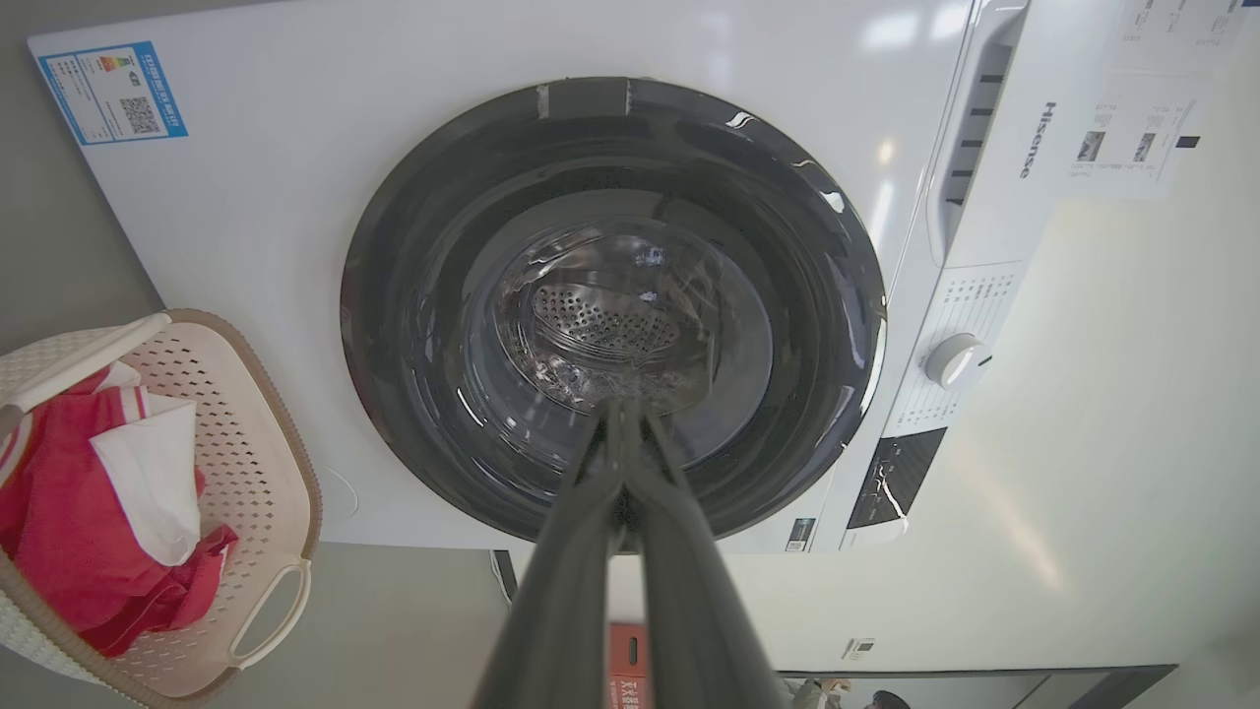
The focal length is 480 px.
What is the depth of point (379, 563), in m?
0.92
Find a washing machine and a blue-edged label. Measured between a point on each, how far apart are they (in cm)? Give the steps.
Washing machine: pixel (518, 210), depth ≈ 39.1 cm
Blue-edged label: pixel (106, 82), depth ≈ 36.4 cm
Difference in the image plane ≈ 35.5 cm
Depth difference = 39.1 - 36.4 = 2.7 cm
Distance = √(difference in the image plane² + depth difference²) = √(35.5² + 2.7²) = 35.6 cm
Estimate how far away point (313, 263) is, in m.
0.44
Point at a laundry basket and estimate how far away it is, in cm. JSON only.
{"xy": [190, 355], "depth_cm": 42.4}
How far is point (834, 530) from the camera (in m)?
0.65
